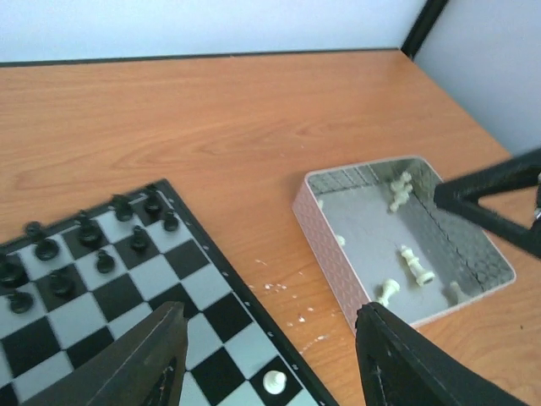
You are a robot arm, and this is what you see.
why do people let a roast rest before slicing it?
resting helps the meat hold on to its juices when it's cut.

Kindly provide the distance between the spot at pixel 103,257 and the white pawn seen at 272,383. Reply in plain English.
That's roughly 168 millimeters.

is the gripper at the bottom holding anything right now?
no, its fingers are open and there's nothing between them.

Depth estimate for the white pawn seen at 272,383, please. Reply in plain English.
It's 243 millimeters away.

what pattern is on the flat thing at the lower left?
black and white checks

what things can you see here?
chessboard, black and white chess pieces, open box, wooden table

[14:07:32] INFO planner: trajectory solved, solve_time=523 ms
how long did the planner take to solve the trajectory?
it took 523 ms.

